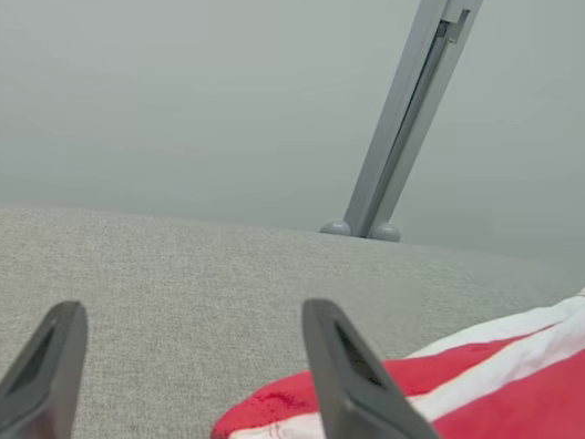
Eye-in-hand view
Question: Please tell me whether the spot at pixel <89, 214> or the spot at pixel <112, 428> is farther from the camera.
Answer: the spot at pixel <89, 214>

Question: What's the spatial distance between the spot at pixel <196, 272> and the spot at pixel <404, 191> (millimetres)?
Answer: 479 millimeters

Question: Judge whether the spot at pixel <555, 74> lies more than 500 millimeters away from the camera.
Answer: yes

